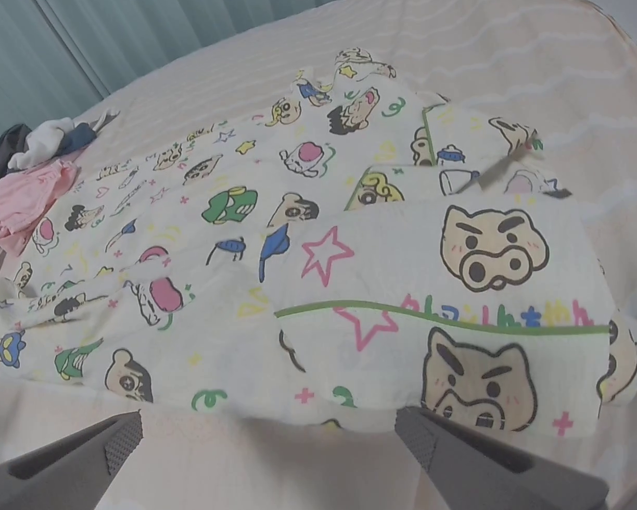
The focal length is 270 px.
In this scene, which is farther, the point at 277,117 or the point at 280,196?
the point at 277,117

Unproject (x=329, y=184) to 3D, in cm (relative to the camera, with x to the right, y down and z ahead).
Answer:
(0.9, -5.3, 20.6)

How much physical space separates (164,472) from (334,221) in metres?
0.165

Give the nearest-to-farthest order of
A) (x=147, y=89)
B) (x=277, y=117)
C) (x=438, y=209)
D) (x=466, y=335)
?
(x=466, y=335)
(x=438, y=209)
(x=277, y=117)
(x=147, y=89)

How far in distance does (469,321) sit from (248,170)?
215mm

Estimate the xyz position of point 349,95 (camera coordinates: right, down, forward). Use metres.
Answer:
(0.035, -0.158, 0.252)

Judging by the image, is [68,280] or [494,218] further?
[68,280]

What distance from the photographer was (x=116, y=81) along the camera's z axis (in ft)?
3.489

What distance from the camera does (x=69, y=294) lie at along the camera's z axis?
157 millimetres

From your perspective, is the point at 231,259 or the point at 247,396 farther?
the point at 231,259

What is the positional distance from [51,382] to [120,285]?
0.103m

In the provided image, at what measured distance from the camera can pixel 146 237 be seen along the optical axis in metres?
0.212

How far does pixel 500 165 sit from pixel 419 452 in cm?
18.9

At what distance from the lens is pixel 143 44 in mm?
985

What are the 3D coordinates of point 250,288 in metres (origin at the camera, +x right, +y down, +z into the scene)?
(-0.041, 0.020, 0.156)

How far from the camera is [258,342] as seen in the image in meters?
0.129

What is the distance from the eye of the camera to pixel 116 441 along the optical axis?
55 millimetres

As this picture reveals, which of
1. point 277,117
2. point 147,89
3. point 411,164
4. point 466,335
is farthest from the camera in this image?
point 147,89

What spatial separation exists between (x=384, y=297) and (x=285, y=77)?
41.4 cm

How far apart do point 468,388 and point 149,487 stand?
0.172m

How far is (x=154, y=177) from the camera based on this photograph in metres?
0.276

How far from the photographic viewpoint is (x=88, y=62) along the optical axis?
36.52 inches

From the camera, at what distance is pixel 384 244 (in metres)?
0.124
